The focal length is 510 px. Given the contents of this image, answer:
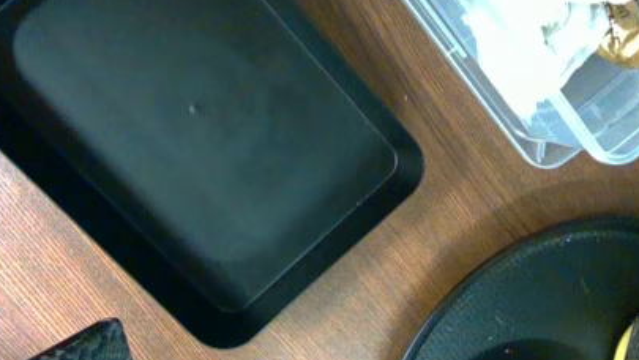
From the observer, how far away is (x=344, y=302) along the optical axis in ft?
1.244

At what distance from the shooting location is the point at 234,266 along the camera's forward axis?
1.219 feet

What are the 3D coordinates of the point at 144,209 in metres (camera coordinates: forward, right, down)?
(0.364, -0.117, 0.019)

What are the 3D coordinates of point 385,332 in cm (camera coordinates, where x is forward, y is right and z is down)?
(38.3, 5.0, 11.4)

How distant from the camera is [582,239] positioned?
1.240ft

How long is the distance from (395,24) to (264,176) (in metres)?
0.142

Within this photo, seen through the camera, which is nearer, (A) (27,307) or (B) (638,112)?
(B) (638,112)

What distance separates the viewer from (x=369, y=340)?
383mm

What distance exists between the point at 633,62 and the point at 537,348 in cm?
22.9

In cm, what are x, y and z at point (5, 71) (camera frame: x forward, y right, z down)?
(35.1, -19.9, -7.0)

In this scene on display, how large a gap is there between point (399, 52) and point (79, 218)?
9.27 inches

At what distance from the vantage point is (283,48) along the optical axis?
0.356 metres

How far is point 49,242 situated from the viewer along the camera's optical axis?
36.4 centimetres

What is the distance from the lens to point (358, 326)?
382 millimetres

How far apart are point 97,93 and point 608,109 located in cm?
36.8

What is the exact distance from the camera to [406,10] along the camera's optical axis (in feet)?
1.175

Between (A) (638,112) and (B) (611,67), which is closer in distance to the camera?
(A) (638,112)

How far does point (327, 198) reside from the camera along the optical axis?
370 millimetres

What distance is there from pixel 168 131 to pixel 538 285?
0.294 metres

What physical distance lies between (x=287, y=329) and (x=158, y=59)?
8.18 inches
